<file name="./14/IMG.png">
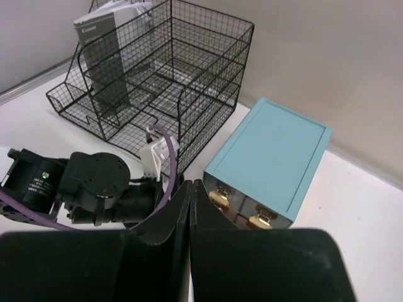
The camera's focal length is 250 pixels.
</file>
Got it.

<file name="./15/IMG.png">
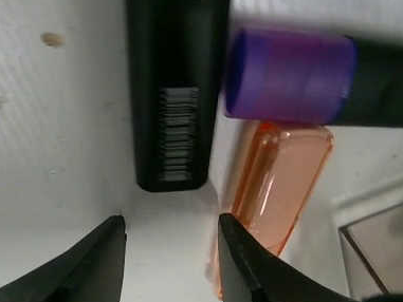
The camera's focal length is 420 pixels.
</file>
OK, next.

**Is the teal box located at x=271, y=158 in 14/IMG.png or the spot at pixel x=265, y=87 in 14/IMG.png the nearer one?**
the teal box located at x=271, y=158 in 14/IMG.png

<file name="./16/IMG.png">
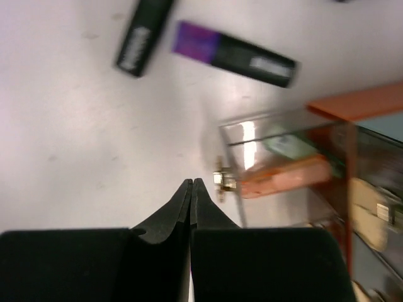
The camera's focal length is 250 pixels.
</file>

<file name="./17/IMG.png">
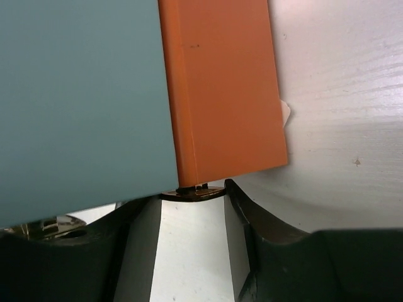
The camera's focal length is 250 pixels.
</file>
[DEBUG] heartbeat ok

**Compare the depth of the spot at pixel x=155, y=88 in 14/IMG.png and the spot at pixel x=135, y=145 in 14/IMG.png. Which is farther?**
the spot at pixel x=155, y=88 in 14/IMG.png

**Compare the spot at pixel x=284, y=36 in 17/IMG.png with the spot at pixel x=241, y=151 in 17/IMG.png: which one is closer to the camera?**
the spot at pixel x=241, y=151 in 17/IMG.png

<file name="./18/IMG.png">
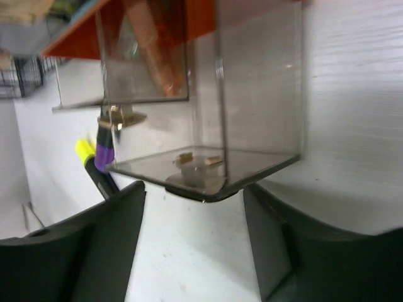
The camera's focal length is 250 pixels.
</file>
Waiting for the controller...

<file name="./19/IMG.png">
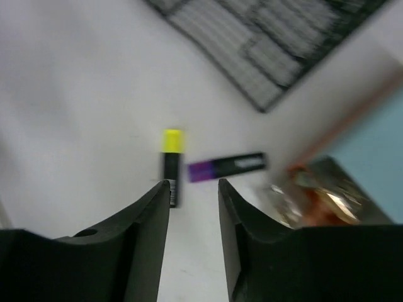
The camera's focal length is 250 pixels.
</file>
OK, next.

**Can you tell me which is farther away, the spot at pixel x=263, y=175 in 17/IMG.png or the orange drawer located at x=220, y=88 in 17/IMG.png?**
the spot at pixel x=263, y=175 in 17/IMG.png

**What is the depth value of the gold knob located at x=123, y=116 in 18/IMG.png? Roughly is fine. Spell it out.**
seventeen centimetres

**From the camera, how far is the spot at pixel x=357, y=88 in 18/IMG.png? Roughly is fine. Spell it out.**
eleven centimetres

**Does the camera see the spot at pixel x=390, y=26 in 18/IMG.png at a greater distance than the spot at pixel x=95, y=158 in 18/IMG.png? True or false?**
false

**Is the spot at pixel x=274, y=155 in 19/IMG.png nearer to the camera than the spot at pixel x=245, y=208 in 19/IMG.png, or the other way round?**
the spot at pixel x=245, y=208 in 19/IMG.png

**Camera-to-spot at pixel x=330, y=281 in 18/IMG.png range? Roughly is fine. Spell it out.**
five centimetres

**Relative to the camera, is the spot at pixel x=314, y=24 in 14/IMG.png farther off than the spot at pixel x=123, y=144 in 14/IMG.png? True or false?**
false

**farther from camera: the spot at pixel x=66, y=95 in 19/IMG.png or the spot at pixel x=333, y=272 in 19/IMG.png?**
the spot at pixel x=66, y=95 in 19/IMG.png

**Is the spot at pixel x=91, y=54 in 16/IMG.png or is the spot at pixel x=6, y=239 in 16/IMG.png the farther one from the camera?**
the spot at pixel x=91, y=54 in 16/IMG.png

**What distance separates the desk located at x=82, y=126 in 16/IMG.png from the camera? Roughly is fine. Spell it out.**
twenty-three centimetres

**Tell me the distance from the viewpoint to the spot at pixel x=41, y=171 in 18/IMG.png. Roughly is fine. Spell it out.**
fifty-eight centimetres

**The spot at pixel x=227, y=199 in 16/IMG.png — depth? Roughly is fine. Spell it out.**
twenty-six centimetres

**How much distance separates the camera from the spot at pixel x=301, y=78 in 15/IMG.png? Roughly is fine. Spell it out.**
twelve centimetres

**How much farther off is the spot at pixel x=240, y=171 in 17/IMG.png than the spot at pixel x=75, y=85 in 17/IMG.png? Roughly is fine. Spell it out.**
four centimetres

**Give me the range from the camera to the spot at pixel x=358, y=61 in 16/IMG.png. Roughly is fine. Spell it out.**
twenty-one centimetres

